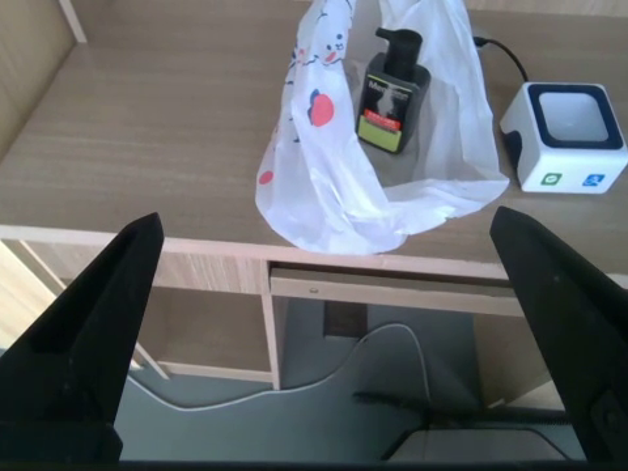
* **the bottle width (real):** 2.4 inches
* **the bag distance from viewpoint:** 14.1 inches
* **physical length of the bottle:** 5.1 inches
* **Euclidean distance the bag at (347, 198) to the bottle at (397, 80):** 6.4 inches
